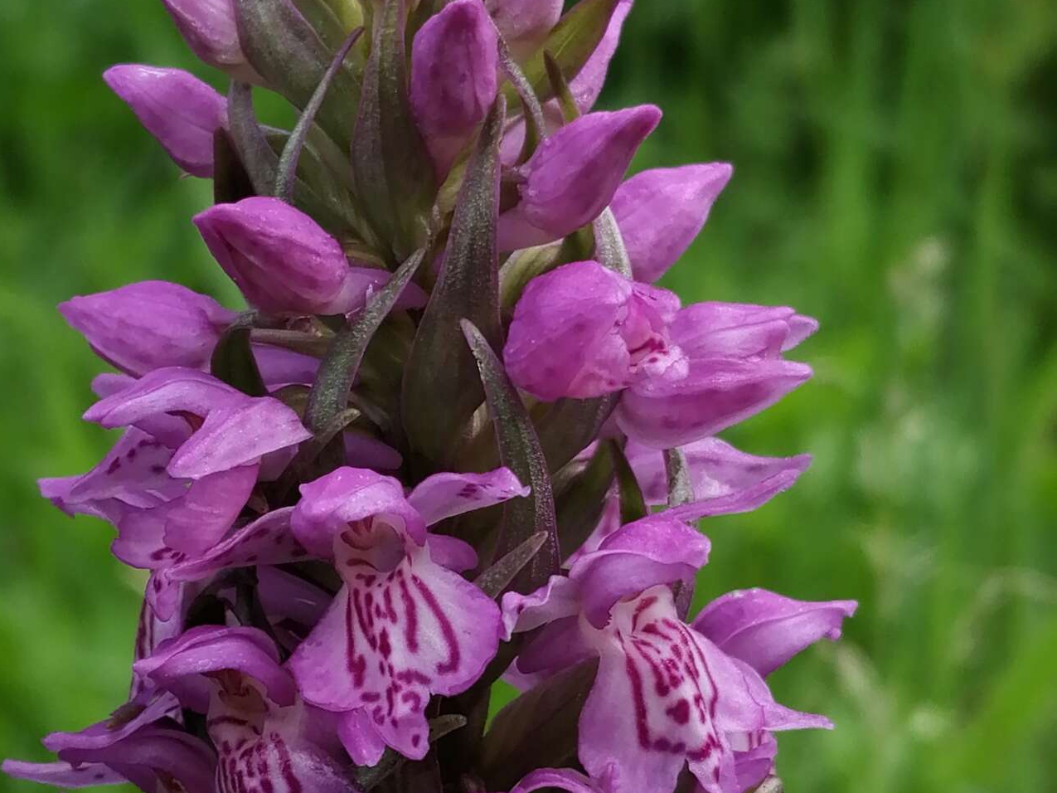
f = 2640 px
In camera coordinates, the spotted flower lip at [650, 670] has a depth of 0.134 m.
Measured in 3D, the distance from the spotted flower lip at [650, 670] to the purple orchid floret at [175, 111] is 0.042 m.
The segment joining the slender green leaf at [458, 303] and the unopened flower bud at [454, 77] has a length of 0.012 m.
